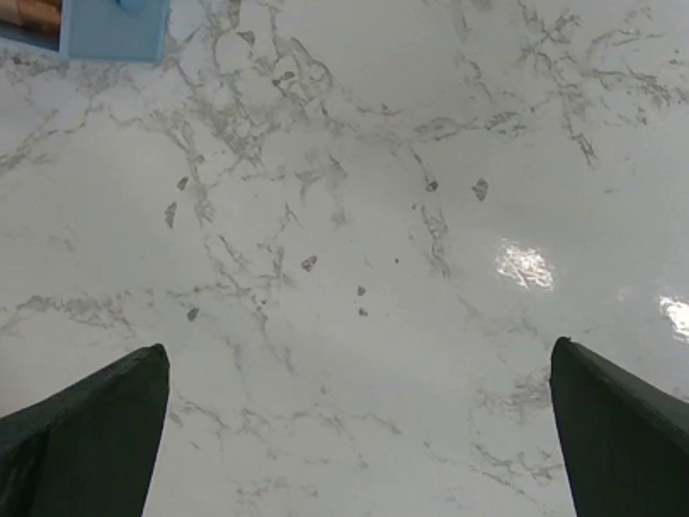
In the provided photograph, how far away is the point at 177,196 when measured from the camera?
1.308 ft

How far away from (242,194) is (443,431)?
6.92 inches

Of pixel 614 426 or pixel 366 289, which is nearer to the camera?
pixel 614 426

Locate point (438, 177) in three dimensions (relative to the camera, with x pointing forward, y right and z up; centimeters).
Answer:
(34.6, 4.9, 4.2)

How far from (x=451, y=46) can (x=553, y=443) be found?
0.213 metres

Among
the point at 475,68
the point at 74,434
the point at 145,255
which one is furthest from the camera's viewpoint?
the point at 145,255

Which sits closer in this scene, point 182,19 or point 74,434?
point 74,434

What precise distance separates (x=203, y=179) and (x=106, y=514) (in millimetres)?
294

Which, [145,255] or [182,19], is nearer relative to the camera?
[182,19]

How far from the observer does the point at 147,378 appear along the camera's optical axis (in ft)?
0.444

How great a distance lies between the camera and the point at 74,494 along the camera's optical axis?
102 mm

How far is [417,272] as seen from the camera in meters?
0.359

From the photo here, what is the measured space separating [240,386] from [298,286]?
0.253 ft

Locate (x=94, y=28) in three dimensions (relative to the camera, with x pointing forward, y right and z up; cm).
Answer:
(34.2, -12.7, 11.7)

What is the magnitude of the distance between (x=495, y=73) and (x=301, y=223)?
0.131 metres

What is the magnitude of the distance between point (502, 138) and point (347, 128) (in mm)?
81

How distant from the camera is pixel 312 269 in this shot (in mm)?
379

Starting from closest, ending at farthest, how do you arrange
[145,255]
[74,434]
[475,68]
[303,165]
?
[74,434], [475,68], [303,165], [145,255]

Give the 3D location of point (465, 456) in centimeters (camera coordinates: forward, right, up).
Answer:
(37.0, 6.8, -11.1)

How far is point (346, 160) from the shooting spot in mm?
361

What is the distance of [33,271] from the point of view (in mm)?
446

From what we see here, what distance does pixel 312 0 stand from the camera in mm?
350

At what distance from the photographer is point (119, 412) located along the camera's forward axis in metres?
0.120
